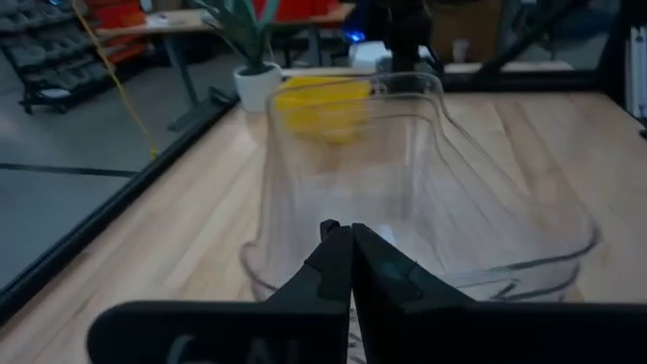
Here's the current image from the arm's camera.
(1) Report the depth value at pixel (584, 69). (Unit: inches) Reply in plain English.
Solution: The distance from the camera to pixel (584, 69) is 24.6 inches.
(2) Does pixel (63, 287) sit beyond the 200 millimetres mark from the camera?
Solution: yes
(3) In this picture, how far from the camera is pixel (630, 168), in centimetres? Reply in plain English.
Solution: Measured from the camera, pixel (630, 168) is 41.5 centimetres away.
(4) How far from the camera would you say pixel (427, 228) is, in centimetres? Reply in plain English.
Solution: The z-distance from the camera to pixel (427, 228) is 36.7 centimetres.
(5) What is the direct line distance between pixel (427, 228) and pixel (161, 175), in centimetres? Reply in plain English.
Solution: A string stretched from pixel (427, 228) to pixel (161, 175) would measure 39.0 centimetres.
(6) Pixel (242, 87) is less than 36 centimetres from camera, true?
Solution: no
